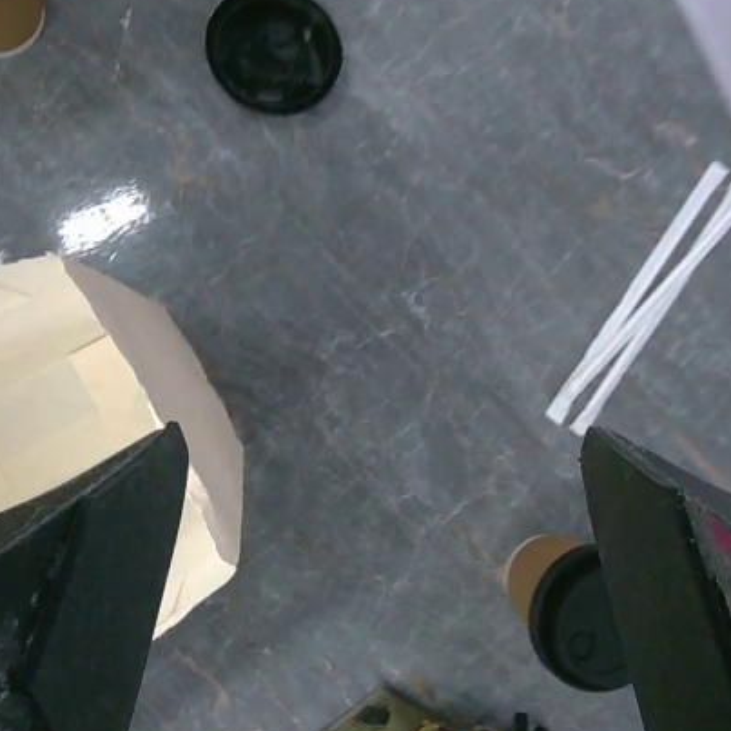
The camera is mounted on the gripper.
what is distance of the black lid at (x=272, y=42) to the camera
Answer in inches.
19.2 in.
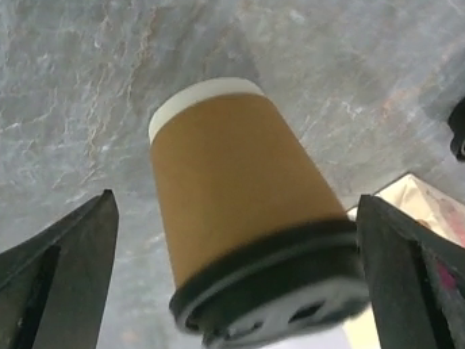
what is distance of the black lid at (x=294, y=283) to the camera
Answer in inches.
7.2 in.
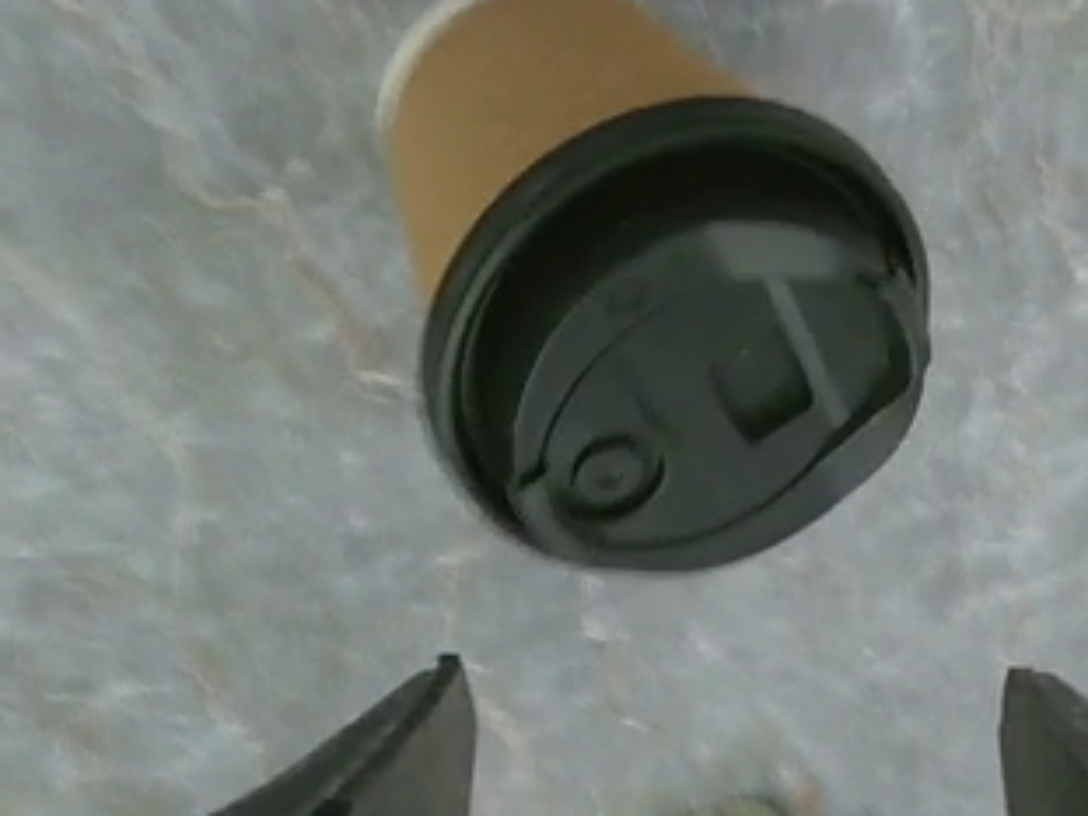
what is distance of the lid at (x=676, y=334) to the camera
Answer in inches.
8.3 in.
